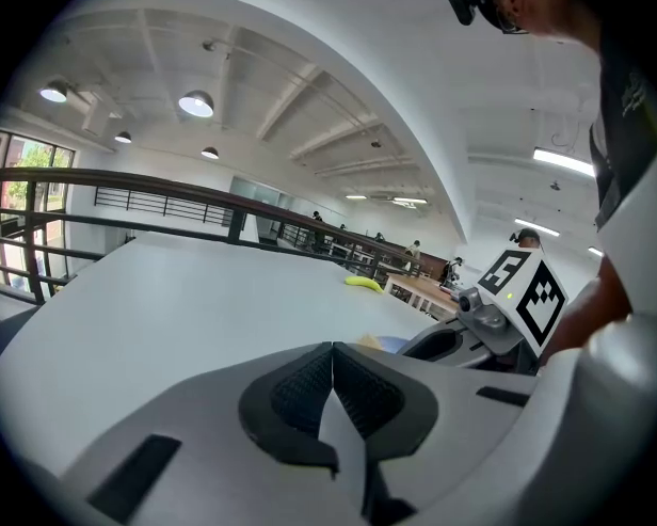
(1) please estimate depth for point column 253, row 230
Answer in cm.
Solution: Depth: 471.3 centimetres.
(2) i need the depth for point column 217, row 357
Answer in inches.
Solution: Roughly 6.5 inches.
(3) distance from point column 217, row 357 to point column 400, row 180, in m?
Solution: Around 6.055 metres.
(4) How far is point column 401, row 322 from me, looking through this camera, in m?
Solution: Its depth is about 0.459 metres.
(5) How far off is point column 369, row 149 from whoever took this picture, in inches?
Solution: 156.4 inches, roughly.
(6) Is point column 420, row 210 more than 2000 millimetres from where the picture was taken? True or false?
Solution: true
